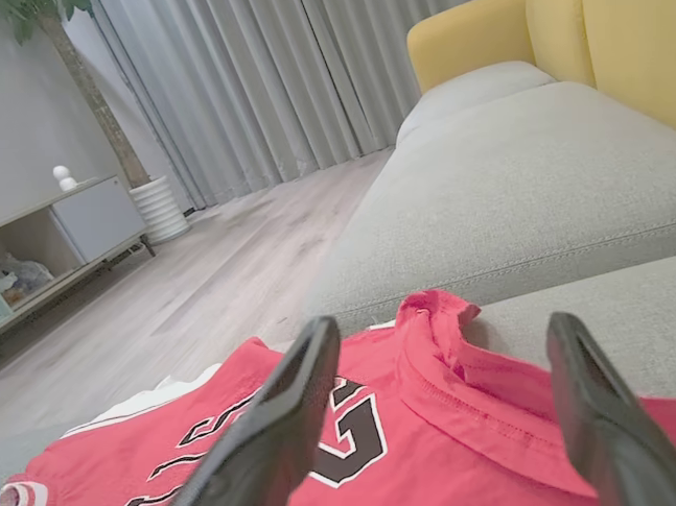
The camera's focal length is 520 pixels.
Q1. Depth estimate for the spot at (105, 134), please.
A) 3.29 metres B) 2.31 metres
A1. A

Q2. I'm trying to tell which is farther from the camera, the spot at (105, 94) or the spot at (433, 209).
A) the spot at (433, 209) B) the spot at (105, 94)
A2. B

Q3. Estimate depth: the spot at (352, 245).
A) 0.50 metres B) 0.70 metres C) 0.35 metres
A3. B

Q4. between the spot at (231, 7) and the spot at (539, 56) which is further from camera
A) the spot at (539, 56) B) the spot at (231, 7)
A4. B

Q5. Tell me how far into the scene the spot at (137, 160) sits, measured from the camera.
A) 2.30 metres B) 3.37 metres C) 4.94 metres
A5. B

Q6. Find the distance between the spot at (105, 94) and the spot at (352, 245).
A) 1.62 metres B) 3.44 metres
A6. B

